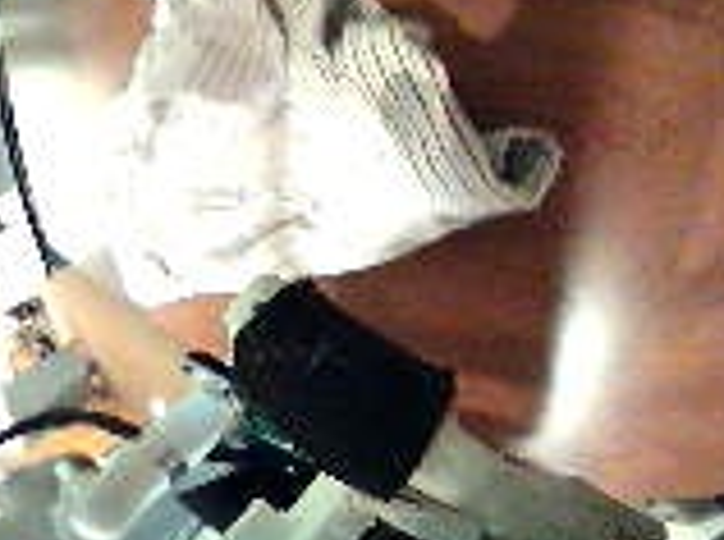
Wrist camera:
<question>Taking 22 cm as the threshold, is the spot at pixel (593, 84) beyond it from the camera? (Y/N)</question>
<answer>N</answer>
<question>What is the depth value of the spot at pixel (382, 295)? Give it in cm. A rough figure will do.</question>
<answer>The spot at pixel (382, 295) sits about 24 cm away.</answer>
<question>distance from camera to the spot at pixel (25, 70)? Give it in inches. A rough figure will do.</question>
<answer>14 in.</answer>
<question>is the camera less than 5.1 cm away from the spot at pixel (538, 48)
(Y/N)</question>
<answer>N</answer>
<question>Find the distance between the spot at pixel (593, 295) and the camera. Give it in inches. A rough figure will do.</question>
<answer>Close to 7 in.</answer>
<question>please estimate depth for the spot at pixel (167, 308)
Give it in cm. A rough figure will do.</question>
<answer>Roughly 41 cm.</answer>
